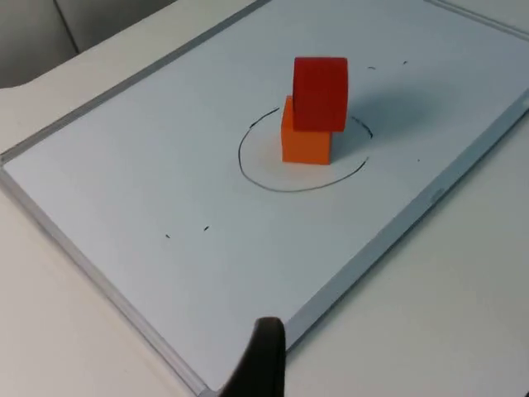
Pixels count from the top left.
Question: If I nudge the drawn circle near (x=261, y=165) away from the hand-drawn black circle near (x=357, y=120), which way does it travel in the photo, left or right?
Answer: left

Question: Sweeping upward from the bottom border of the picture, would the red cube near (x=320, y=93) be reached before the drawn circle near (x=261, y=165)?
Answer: no

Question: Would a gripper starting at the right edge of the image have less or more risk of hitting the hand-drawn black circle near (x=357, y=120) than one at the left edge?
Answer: more

